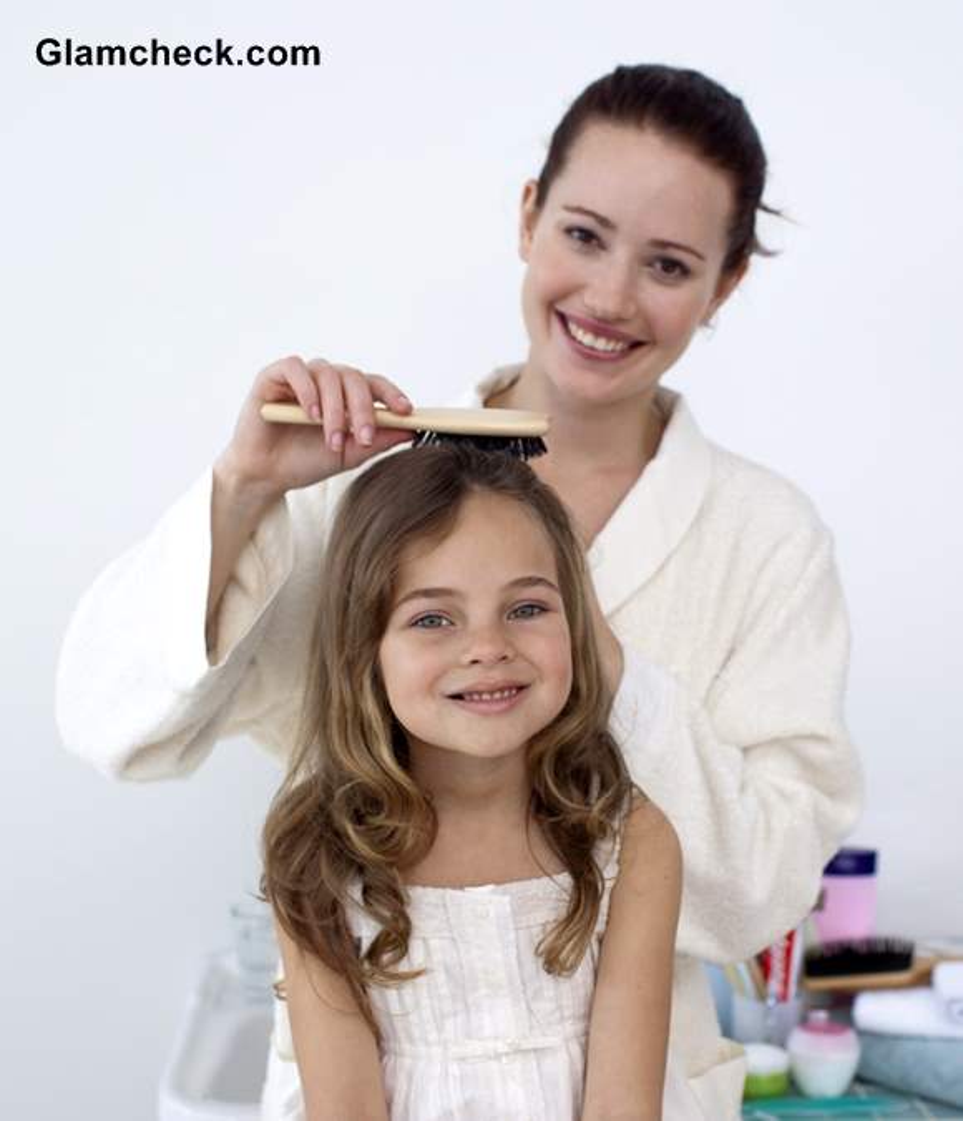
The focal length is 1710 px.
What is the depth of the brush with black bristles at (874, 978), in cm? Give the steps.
Endpoints: (803, 973), (941, 959)
Real size ≈ 14.5 cm
Apparent size = √((941 - 803)² + (973 - 959)²) = 139 px
Depth = focal length × real size / apparent size = 1710 × 14.5 / 139 = 178.4 cm
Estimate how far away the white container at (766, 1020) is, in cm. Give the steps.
Endpoints: (731, 1019), (799, 1019)
Real size ≈ 7.1 cm
Apparent size = 799 - 731 = 68 px
Depth = focal length × real size / apparent size = 1710 × 7.1 / 68 = 178.5 cm
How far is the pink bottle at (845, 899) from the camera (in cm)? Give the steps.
Endpoints: (848, 846), (842, 941)
Real size ≈ 10.4 cm
Apparent size = √((848 - 842)² + (941 - 846)²) = 95 px
Depth = focal length × real size / apparent size = 1710 × 10.4 / 95 = 187.2 cm
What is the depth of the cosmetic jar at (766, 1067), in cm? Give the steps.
Endpoints: (765, 1043), (765, 1098)
Real size ≈ 5.4 cm
Apparent size = 1098 - 1043 = 55 px
Depth = focal length × real size / apparent size = 1710 × 5.4 / 55 = 167.9 cm
